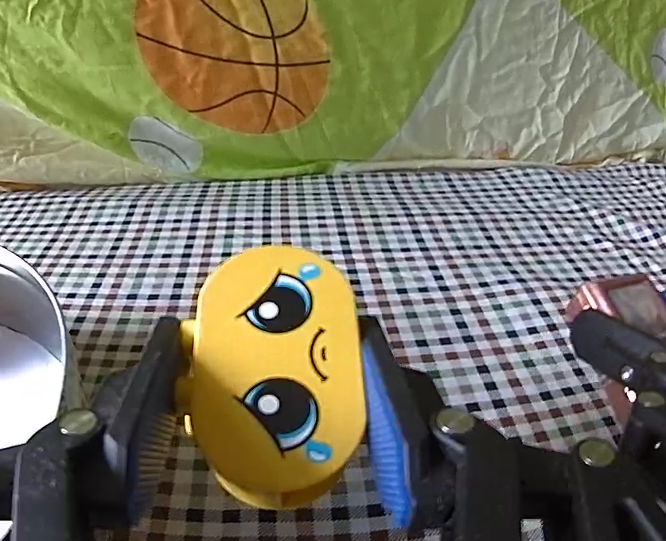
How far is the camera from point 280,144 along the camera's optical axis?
16.12 inches

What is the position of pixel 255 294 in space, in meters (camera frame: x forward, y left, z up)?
(0.116, 0.018, -0.006)

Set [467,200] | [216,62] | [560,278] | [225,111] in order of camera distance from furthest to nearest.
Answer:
[467,200]
[225,111]
[216,62]
[560,278]

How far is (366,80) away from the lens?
1.262 ft

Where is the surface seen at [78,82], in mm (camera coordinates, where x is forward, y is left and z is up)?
(334, 206, 150)

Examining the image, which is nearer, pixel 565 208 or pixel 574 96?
pixel 565 208

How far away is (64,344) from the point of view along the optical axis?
0.145m

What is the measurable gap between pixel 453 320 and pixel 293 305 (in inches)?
7.20

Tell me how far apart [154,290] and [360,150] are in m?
0.230

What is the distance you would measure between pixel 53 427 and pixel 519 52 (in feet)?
1.496

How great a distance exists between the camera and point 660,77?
43.9 centimetres

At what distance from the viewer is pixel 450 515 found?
0.071m

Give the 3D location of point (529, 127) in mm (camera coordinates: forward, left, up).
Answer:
(445, -201, 135)

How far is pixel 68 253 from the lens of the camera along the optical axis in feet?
1.046

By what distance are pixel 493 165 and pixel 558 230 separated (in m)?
0.123

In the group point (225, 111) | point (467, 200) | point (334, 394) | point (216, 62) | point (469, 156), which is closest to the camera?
point (334, 394)

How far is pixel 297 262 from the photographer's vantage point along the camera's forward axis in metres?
0.121

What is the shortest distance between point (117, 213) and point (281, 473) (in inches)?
12.93

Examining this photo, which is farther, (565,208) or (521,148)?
(521,148)

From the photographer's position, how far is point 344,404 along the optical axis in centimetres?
10.5

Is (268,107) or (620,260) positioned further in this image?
(268,107)

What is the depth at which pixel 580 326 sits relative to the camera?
0.525 feet

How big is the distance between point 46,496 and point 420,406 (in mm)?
67
